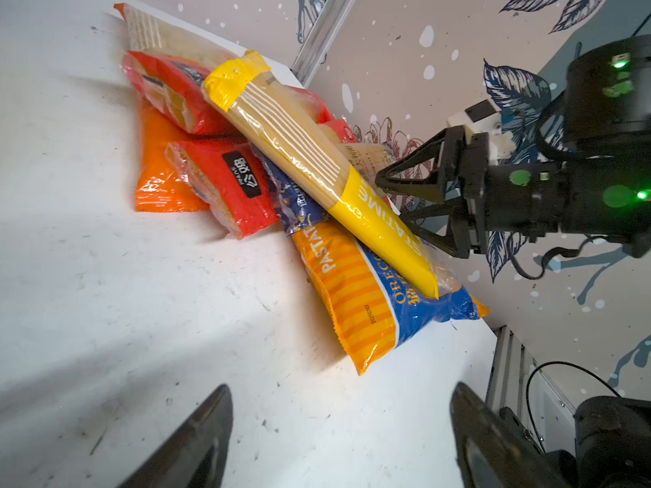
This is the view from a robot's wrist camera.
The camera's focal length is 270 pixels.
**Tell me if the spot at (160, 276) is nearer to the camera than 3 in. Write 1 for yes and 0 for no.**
0

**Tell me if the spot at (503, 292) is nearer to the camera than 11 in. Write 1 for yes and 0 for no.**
0

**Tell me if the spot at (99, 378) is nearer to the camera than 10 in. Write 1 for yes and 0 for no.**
1

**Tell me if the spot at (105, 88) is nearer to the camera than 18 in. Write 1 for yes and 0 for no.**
1

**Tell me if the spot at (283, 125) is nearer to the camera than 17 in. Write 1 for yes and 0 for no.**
1

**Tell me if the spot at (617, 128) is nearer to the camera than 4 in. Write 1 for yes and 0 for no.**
0

